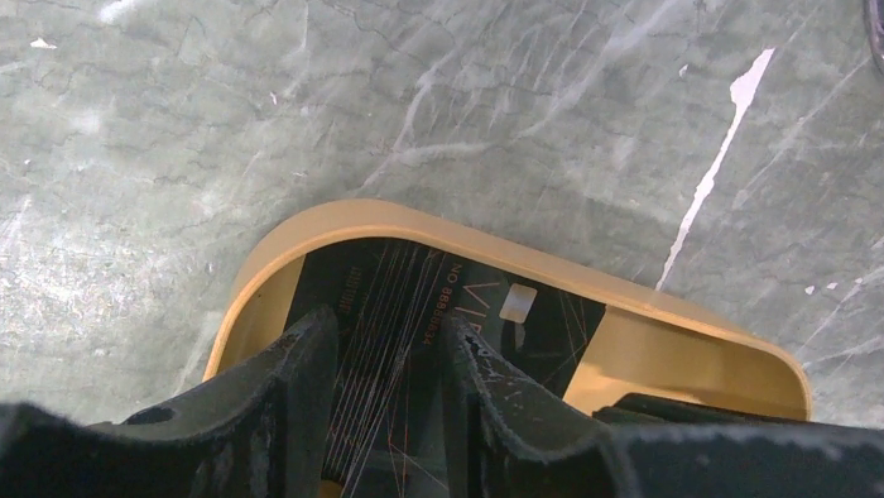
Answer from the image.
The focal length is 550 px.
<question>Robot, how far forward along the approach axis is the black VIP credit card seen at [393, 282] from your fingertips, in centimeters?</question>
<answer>0.9 centimeters.</answer>
